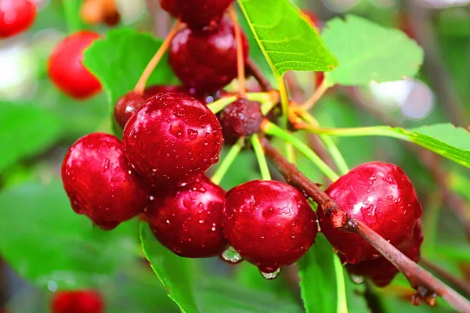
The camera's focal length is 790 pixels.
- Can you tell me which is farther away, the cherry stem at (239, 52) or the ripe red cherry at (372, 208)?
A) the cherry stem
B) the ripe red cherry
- A) the cherry stem
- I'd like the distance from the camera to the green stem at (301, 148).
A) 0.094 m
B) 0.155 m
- B) 0.155 m
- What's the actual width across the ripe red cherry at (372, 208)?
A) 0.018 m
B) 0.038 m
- A) 0.018 m
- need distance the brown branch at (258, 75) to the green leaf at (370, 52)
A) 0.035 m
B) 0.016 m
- A) 0.035 m
